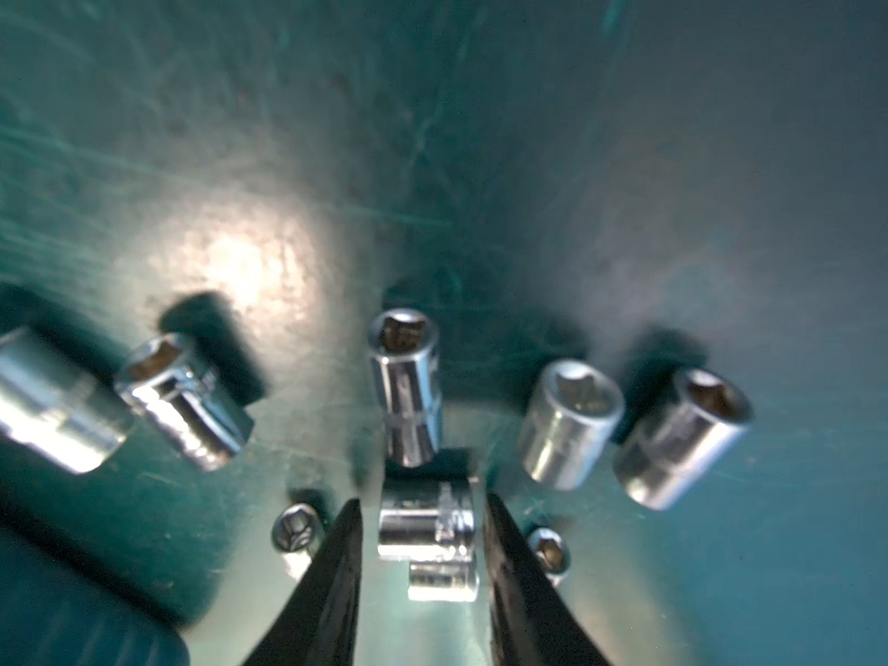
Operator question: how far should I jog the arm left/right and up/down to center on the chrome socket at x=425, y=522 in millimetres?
2 mm right, 14 mm up

